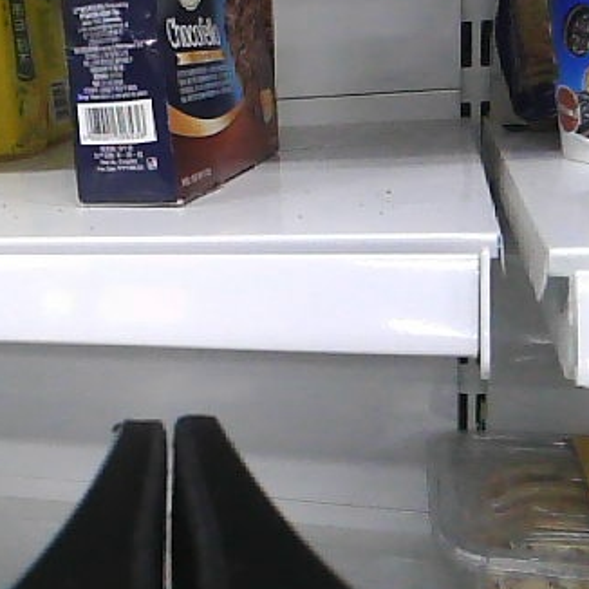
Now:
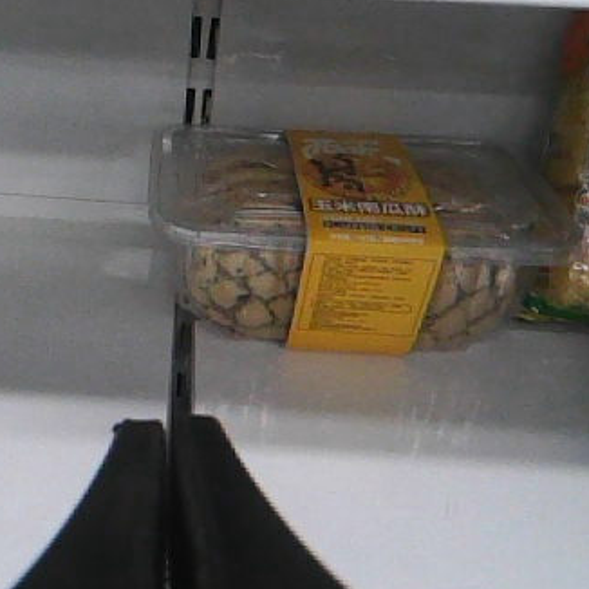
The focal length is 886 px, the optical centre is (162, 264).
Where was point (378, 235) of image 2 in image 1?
out of view
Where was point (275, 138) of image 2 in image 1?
[561, 446]
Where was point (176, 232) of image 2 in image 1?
[462, 556]
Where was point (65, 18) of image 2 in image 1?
hidden
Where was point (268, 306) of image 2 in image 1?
out of view
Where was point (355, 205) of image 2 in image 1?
out of view
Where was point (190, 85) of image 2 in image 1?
[462, 390]
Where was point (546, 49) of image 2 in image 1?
out of view
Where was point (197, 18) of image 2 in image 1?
hidden
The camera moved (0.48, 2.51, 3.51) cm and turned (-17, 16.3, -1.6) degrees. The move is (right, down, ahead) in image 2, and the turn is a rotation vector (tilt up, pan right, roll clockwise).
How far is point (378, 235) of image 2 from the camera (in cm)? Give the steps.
Same point in image 1: out of view, so can't triangulate
Depth ≈ 47.4 cm
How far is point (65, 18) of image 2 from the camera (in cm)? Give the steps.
Same point in image 1: hidden, so can't triangulate
Depth ≈ 58.3 cm
